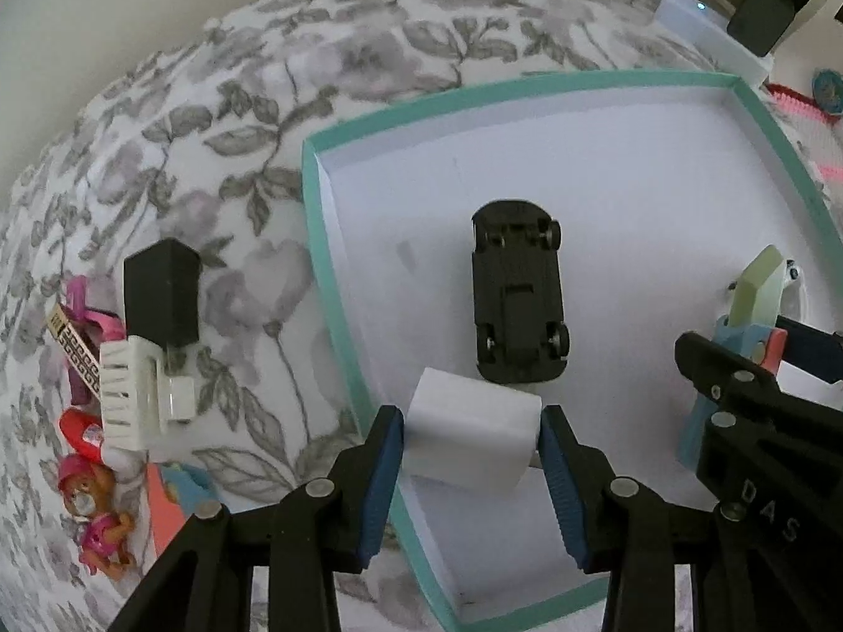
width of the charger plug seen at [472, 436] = 4 centimeters
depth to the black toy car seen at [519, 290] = 14 centimeters
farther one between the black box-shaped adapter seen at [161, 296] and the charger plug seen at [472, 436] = The black box-shaped adapter
